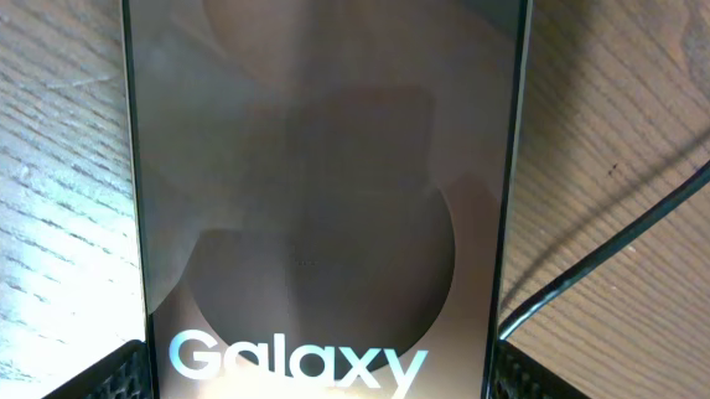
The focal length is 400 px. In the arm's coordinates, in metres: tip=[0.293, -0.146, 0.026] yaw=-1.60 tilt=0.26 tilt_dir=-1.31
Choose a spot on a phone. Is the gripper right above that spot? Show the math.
Phone: pixel (325, 109)
Going straight down, the gripper lands at: (317, 365)
Offset right in the image ≈ 0.000 m
Offset up in the image ≈ 0.058 m
Image right, in the arm's axes = (cos(yaw), sin(yaw)) = (cos(-1.60), sin(-1.60)) = (-0.029, -1.000)
Image up, in the arm's axes = (-sin(yaw), cos(yaw)) = (1.000, -0.029)
Move = offset right × image right + offset up × image up = 0.000 × (-0.029, -1.000) + 0.058 × (1.000, -0.029) = (0.058, -0.002) m
New position = tip + move = (0.293, -0.146) + (0.058, -0.002) = (0.351, -0.148) m
Length of the move = √(0.058² + (-0.002)²) = 0.058 m
Lined up (within 0.02 m)? 0.058 ≥ 0.02, so no
